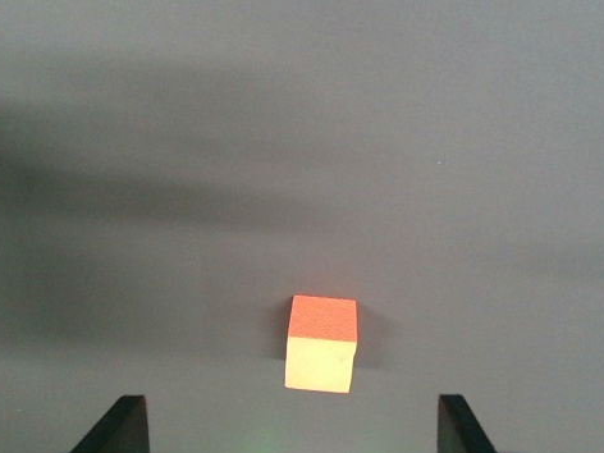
Q: Depth of the spot at pixel x=161, y=348 from the viewer? Give it in mm.
A: About 519 mm
Q: How far off is the orange block near x=323, y=342 from the spot at pixel x=99, y=230? Give it in mm.
A: About 227 mm
Q: Along the viewing direction, how far away is the spot at pixel x=483, y=122? Give it in mm.
A: About 385 mm
